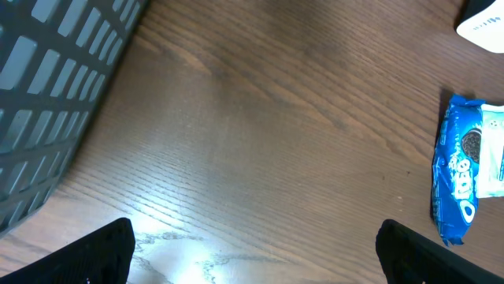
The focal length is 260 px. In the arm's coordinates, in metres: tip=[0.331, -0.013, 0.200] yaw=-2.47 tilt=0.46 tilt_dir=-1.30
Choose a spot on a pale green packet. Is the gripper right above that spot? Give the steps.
Pale green packet: at (491, 177)
Going straight down, the gripper lands at: (218, 165)
Gap right in the picture ≈ 0.364 m
Gap up in the picture ≈ -0.019 m
Picture right, in the arm's axes = (cos(yaw), sin(yaw)) = (cos(-2.47), sin(-2.47)) = (-0.783, -0.622)
Picture up, in the arm's axes = (-sin(yaw), cos(yaw)) = (0.622, -0.783)
Move = gap right × picture right + gap up × picture up = 0.364 × (-0.783, -0.622) + (-0.019) × (0.622, -0.783) = (-0.297, -0.212) m
Target = tip + move = (0.331, -0.013) + (-0.297, -0.212) = (0.034, -0.225) m
Distance to move = √((-0.297)² + (-0.212)²) = 0.365 m
Lined up (within 0.02 m)? 0.365 ≥ 0.02, so no
